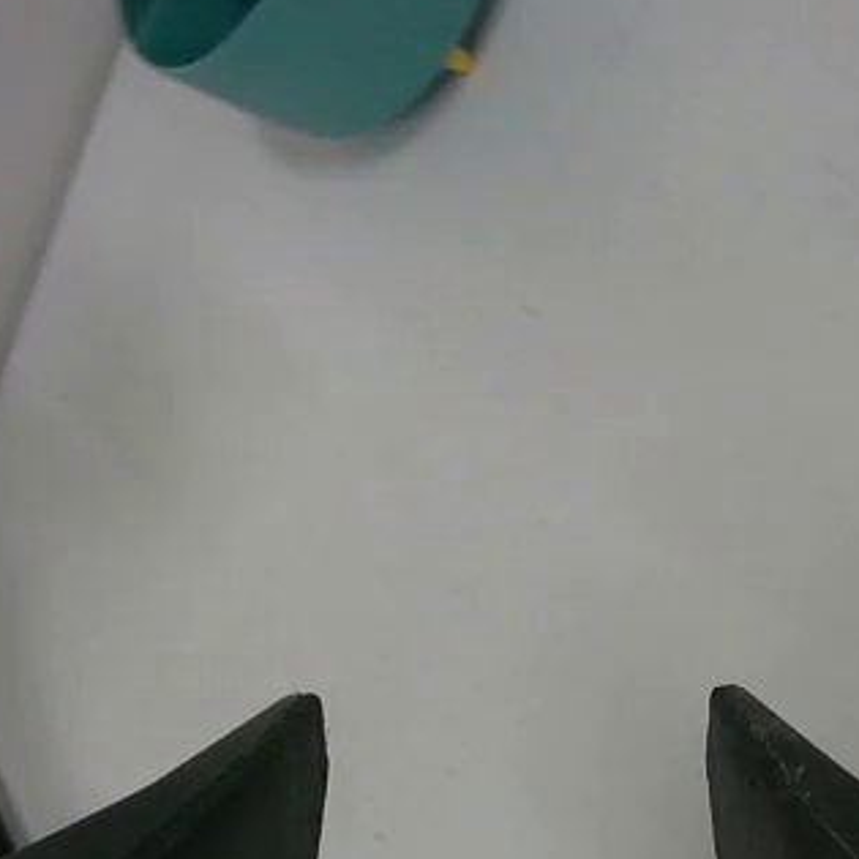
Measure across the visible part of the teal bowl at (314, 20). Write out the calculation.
Physical size: about 14.3 cm
Edge pixels: (124, 25), (473, 25)
Size in pixels = 473 - 124 = 349 px
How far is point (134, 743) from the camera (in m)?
0.56
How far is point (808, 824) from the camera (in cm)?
9.5
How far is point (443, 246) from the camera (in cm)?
43.5
